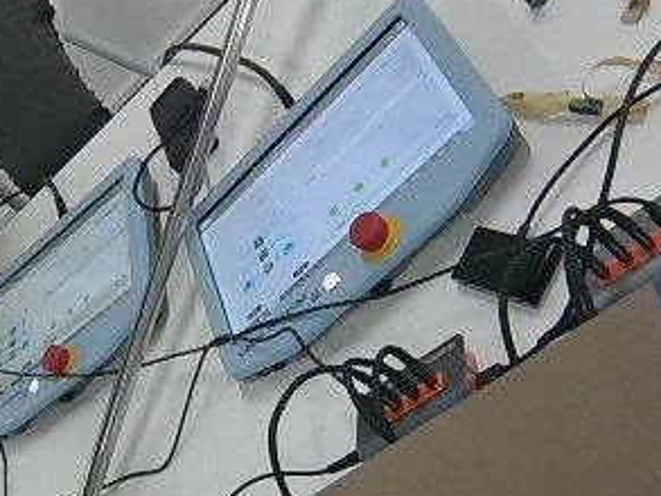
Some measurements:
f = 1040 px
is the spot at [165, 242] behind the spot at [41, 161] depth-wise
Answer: No
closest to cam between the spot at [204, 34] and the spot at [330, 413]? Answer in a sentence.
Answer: In the depth comparison of the spot at [204, 34] and the spot at [330, 413], the closer one is the spot at [330, 413].
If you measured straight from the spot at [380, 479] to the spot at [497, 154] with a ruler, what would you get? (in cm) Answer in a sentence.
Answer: The distance from the spot at [380, 479] to the spot at [497, 154] is 27.1cm.
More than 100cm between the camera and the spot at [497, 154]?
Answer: No
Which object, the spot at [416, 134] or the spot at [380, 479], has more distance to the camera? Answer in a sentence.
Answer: From the camera's viewpoint, the farther of the spot at [416, 134] and the spot at [380, 479] is the spot at [416, 134].
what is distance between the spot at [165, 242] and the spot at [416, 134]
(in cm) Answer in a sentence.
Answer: From the spot at [165, 242] to the spot at [416, 134] it is 26.0cm.
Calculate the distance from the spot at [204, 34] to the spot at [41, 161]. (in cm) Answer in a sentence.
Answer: The distance from the spot at [204, 34] to the spot at [41, 161] is 34.8cm.
